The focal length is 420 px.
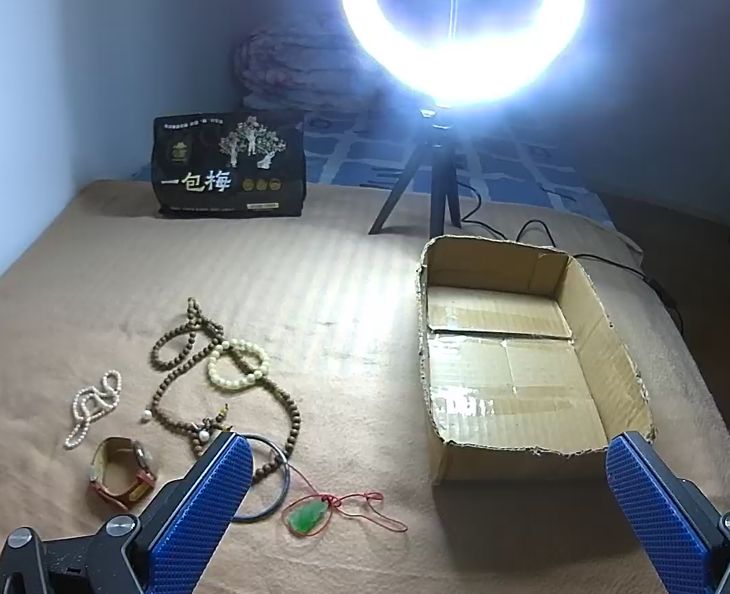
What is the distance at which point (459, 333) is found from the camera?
0.416m

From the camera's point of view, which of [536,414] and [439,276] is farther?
[439,276]

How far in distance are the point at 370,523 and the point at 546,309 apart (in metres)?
0.312

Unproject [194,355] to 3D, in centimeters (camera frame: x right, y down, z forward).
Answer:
(-16.6, 5.4, 38.2)

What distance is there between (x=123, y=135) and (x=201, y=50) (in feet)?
1.276

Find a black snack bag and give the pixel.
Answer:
(229,175)

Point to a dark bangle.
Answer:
(274, 491)

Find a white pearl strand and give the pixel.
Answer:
(92, 407)

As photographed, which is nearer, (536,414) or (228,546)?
(228,546)

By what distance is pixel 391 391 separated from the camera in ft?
1.183

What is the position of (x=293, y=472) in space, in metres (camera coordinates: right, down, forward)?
(-0.057, 0.130, 0.296)

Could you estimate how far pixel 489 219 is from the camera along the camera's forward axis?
0.634 m

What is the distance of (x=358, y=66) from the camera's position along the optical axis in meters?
1.111

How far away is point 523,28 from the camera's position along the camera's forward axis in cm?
36.3

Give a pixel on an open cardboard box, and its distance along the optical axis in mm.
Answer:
[521,364], 383 mm

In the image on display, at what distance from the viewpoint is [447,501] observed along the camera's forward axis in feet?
0.906

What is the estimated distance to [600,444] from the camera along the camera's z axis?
0.974ft

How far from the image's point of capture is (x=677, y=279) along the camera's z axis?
1191 millimetres

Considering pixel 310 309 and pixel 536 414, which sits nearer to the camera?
pixel 536 414

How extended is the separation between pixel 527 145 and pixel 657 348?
82.9cm

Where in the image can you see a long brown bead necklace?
(186, 361)

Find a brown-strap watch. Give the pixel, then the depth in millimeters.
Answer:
(121,472), 282 millimeters

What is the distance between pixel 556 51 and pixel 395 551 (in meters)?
0.485
